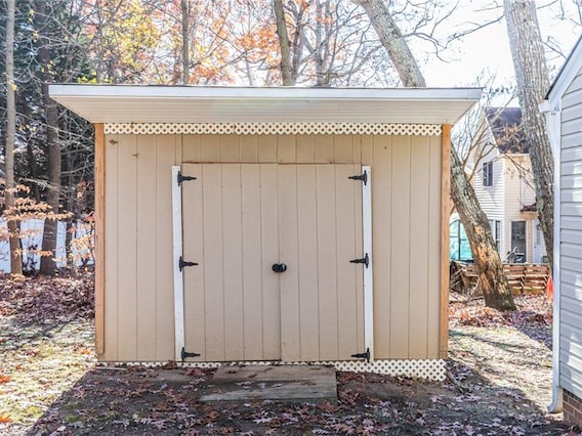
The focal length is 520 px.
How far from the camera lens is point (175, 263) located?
448 cm

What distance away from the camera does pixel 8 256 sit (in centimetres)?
1224

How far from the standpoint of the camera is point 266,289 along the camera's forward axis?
453cm

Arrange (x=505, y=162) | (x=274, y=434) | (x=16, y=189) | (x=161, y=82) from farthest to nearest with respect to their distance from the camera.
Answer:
(x=505, y=162) > (x=161, y=82) > (x=16, y=189) > (x=274, y=434)

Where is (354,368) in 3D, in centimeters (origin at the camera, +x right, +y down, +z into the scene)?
(54, 130, 450)

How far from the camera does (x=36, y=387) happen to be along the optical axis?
4051 mm

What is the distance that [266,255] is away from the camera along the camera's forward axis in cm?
452

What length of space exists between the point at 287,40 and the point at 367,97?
6097 mm

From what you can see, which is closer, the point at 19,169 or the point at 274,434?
the point at 274,434

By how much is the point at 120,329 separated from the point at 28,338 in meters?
1.85

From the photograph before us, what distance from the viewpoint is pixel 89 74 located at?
1132 centimetres

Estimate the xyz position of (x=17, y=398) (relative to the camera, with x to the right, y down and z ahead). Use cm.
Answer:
(-200, 133, 377)

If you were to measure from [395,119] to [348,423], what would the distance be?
239 cm

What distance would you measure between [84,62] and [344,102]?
8.53m

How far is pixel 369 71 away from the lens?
42.0ft

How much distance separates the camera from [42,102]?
11.8 m

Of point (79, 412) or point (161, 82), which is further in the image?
point (161, 82)

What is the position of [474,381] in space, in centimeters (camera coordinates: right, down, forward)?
(162, 144, 464)

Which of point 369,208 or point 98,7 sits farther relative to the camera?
point 98,7

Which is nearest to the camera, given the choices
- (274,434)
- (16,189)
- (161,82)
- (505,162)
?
(274,434)

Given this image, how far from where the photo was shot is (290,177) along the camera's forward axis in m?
4.51

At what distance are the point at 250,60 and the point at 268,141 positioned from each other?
849cm

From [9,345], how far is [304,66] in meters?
9.45
